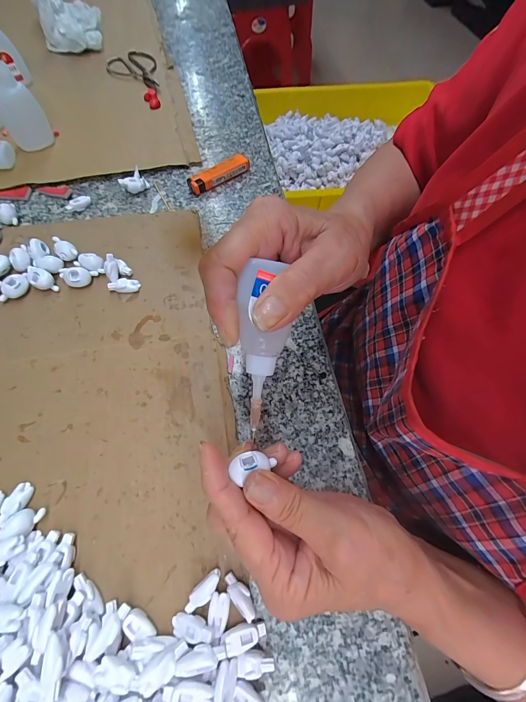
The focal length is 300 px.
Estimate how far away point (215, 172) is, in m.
0.368
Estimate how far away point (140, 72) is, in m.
0.443
